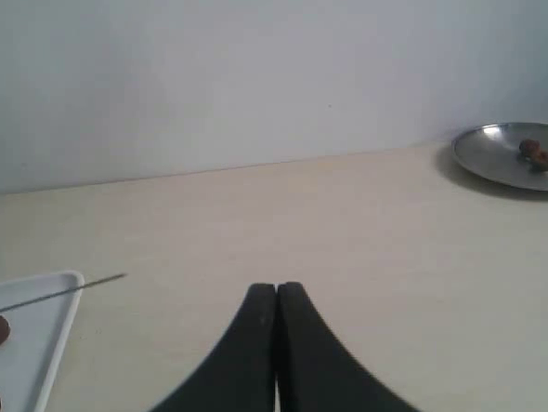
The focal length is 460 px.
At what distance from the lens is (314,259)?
0.484m

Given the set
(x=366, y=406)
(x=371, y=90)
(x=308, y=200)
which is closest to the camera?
(x=366, y=406)

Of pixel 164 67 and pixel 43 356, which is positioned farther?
pixel 164 67

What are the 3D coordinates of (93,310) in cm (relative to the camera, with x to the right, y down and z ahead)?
(-17.3, 10.0, 44.5)

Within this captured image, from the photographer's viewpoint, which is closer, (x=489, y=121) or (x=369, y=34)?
(x=369, y=34)

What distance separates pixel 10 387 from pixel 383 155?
1.779 ft

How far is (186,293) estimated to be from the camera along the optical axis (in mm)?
453

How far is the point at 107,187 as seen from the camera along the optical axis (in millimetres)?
681

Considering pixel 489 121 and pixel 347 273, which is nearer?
pixel 347 273

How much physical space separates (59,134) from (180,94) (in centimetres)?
18.9

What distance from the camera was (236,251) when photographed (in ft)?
1.666

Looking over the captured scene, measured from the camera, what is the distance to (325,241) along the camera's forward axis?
509 millimetres

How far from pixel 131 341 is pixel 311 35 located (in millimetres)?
436

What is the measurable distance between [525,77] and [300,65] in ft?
1.091

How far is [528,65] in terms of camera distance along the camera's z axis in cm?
66.0

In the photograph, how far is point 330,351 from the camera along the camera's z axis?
84mm

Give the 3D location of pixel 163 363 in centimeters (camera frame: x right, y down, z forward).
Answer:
(-9.1, 12.8, 38.2)

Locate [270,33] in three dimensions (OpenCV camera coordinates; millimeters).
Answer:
(-4, -228, 601)

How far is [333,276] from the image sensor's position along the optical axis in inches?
17.96

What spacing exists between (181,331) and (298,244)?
162mm

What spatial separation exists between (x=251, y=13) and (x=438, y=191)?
0.332 m

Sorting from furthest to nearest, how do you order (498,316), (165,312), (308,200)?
(308,200)
(165,312)
(498,316)

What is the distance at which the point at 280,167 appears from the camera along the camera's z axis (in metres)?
0.686
